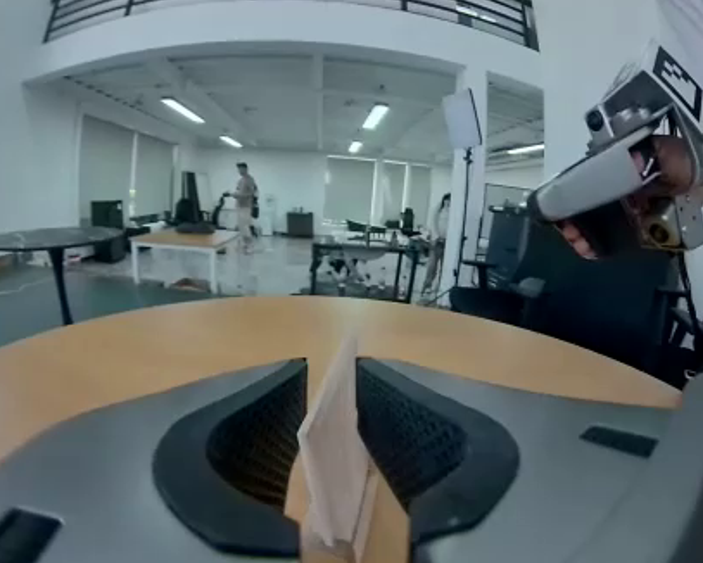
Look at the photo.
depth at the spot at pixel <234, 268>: 3.88 metres
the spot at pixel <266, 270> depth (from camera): 4.04 metres
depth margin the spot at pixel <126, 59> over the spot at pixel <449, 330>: 0.97 metres
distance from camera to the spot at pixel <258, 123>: 4.17 metres
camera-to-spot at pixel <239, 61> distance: 2.11 metres
